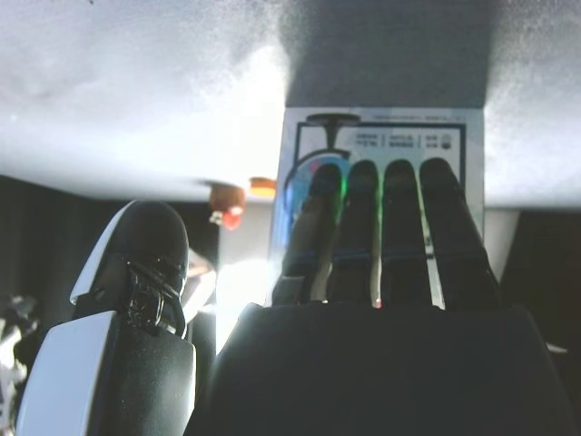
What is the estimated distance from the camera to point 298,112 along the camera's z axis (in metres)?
0.21

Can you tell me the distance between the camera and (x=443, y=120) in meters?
0.20

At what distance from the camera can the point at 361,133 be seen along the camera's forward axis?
0.20 meters

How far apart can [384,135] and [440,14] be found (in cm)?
8.2

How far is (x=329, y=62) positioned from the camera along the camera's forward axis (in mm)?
161

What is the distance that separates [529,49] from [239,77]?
0.16 metres

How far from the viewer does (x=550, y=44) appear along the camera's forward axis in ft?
0.44

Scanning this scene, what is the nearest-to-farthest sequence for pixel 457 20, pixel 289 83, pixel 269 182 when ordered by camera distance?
pixel 457 20
pixel 289 83
pixel 269 182

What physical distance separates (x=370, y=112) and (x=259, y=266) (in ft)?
1.72

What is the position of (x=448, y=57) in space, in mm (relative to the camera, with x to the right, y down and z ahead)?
(75, -87, 150)

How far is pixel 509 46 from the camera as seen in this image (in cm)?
13.8

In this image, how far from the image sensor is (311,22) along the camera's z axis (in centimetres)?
13.4

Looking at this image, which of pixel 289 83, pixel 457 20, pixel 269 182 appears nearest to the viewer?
pixel 457 20

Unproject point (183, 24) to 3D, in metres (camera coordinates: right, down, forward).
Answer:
(-0.063, -0.098, 0.139)

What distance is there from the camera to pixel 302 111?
0.692 ft

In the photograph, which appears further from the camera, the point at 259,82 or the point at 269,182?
the point at 269,182

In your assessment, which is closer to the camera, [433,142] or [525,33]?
[525,33]

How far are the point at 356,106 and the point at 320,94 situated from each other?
0.03 metres

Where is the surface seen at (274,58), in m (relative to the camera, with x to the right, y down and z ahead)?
(-0.020, -0.092, 0.161)

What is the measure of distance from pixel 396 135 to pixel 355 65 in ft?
0.19

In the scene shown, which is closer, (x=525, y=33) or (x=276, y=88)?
(x=525, y=33)

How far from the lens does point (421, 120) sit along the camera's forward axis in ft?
0.64

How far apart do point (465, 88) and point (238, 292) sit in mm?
631
